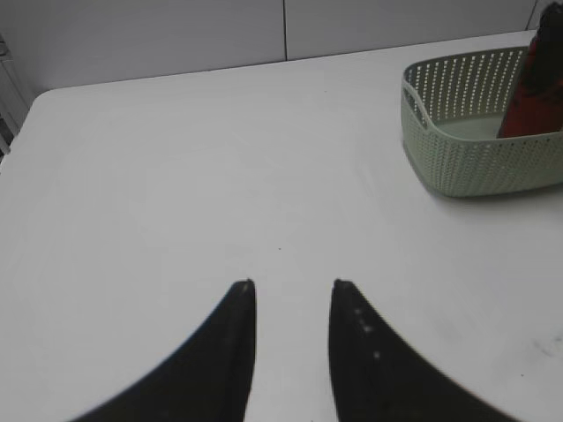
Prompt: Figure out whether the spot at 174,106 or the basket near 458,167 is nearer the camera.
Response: the basket near 458,167

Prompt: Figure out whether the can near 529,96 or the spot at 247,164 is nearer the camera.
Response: the can near 529,96

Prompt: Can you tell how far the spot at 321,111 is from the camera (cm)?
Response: 57.0 cm

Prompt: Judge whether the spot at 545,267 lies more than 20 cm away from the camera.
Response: yep

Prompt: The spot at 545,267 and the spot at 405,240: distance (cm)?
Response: 12.2 cm

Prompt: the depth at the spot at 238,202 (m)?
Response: 0.457 m

